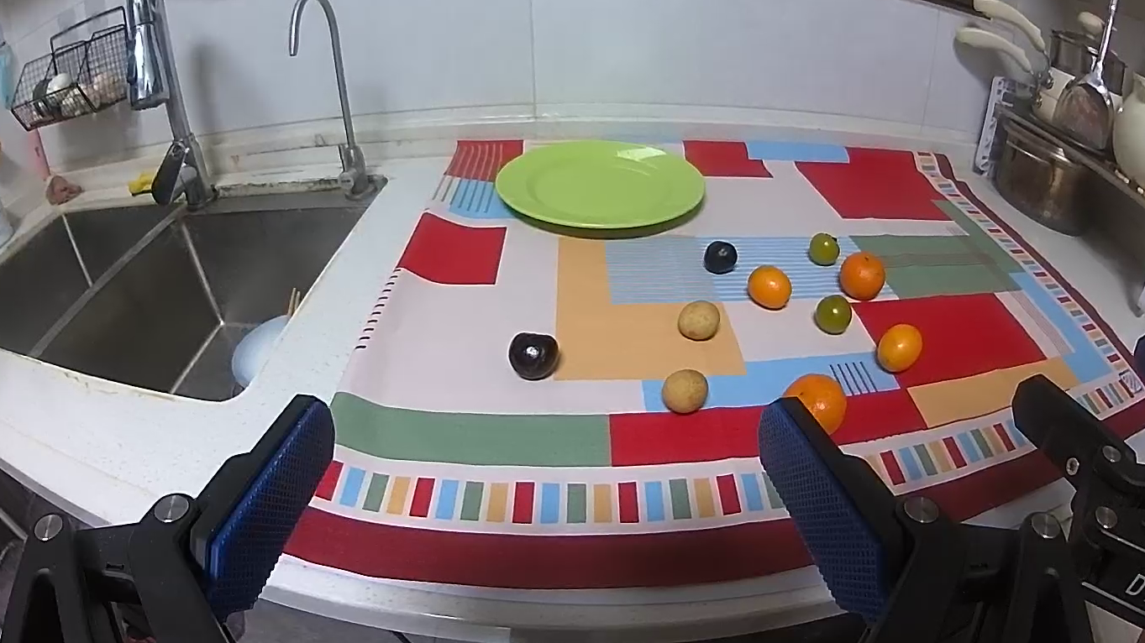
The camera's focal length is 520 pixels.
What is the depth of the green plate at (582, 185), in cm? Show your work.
Real span ≈ 21.8 cm
Edges: (495, 185), (704, 185)
Apparent span = 704 − 495 = 209 px
Depth = focal length × real span ÷ apparent span = 520 × 21.8 ÷ 209 = 54.2 cm
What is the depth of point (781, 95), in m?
0.614
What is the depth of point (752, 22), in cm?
56.6
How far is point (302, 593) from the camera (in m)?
0.188
